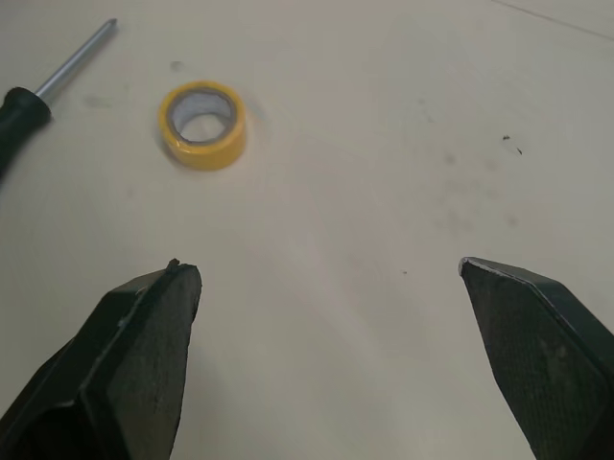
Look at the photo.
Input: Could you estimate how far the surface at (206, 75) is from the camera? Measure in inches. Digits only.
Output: 8.2
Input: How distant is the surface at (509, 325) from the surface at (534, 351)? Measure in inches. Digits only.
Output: 0.4
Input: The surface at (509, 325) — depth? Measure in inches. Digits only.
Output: 3.0
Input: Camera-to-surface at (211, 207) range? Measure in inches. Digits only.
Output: 7.0
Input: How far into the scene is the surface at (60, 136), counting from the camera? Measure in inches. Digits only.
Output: 7.5
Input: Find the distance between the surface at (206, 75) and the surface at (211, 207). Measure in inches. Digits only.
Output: 3.2
